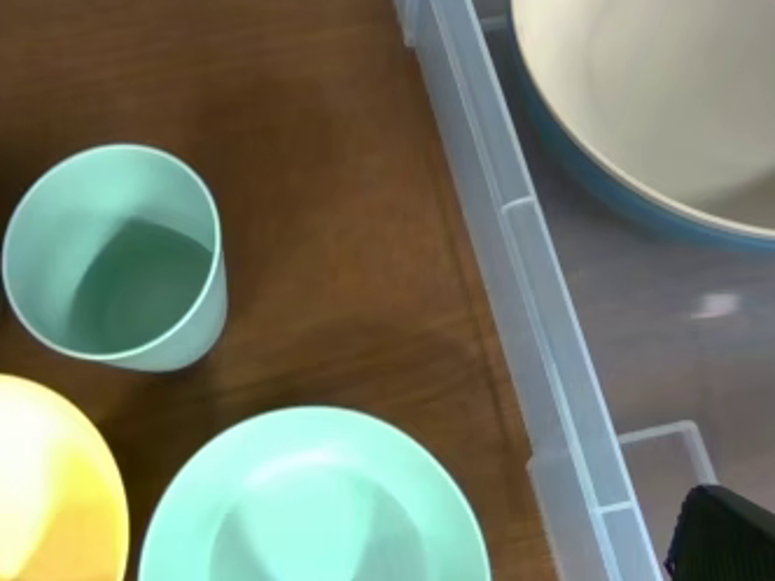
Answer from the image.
To get to the teal bowl at x=313, y=556, does the cup need to travel up or down in the frame?
A: down B: up
A
Toward the cup: must the teal bowl at x=313, y=556 shift left or right in the frame?
A: left B: right
A
After a forward step of 600 mm, would the gripper's fingertips sit beyond the cup?
A: No B: Yes
B
